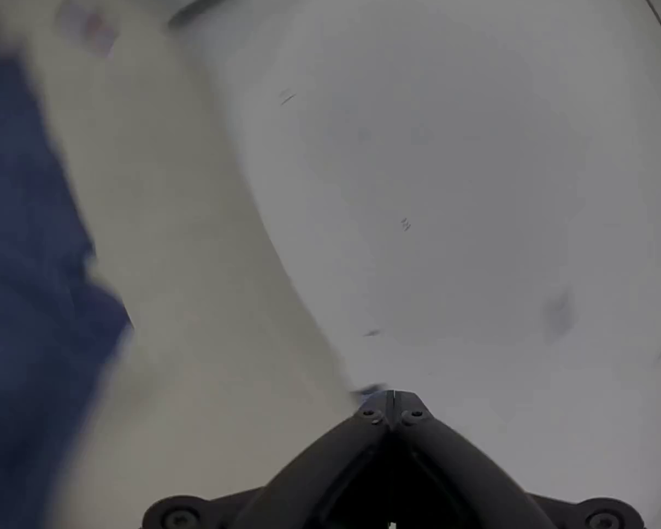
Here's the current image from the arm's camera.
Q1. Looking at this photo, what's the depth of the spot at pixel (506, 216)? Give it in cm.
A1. Roughly 107.9 cm from the viewpoint.

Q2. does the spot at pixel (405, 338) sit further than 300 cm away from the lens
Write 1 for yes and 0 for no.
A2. 0

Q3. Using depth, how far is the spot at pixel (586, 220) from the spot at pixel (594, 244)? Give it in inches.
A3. roughly 5.0 in

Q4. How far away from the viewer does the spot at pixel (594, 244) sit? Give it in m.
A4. That's 1.065 m.

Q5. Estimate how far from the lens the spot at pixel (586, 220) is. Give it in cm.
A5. It's about 104.5 cm away.

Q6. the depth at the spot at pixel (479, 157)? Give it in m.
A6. Somewhere near 1.035 m.

